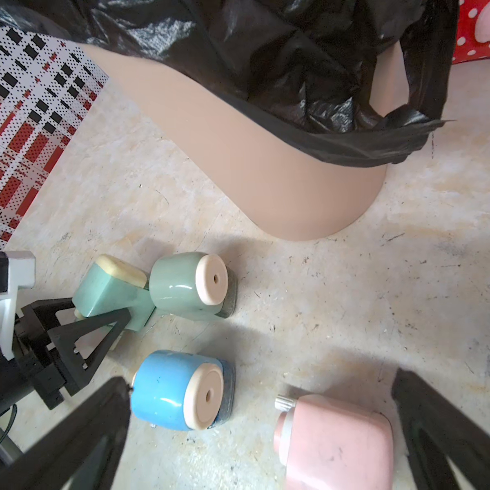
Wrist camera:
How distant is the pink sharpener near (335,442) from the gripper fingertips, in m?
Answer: 0.122 m.
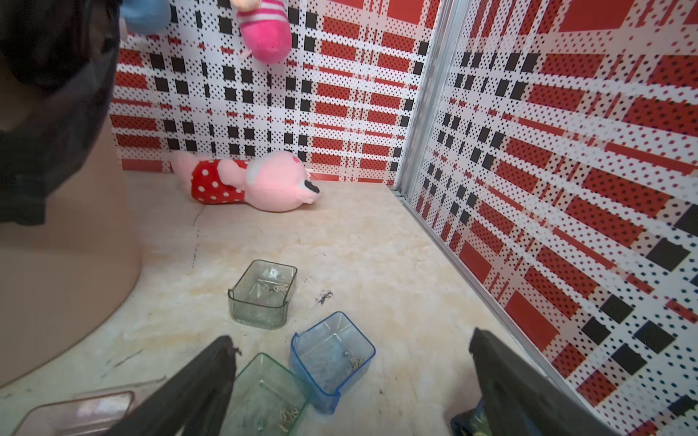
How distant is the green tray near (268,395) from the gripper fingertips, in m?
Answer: 0.143 m.
